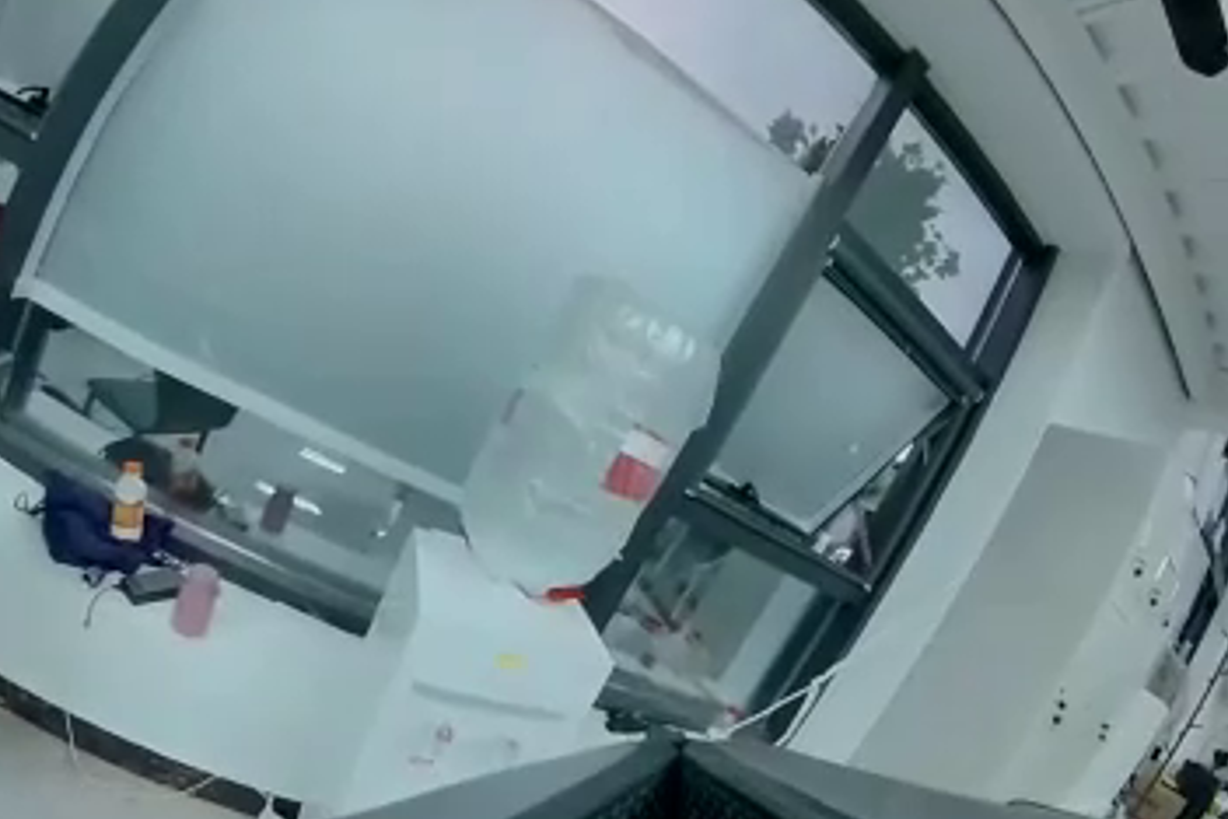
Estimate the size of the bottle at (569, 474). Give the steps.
Real size ≈ 41.7 cm
Opposite edges: (508, 579), (662, 316)
Size in pixels = √((662 - 508)² + (579 - 316)²) = 305 px
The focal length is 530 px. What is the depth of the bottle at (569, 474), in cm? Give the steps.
Depth = focal length · real size / size in pixels = 530 · 41.7 / 305 = 72.5 cm
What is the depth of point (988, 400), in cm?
174.4
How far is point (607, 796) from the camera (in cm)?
8.4
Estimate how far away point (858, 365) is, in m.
1.631
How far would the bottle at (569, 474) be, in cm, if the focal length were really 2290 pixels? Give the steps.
Depth = focal length · real size / size in pixels = 2290 · 41.7 / 305 = 313.1 cm
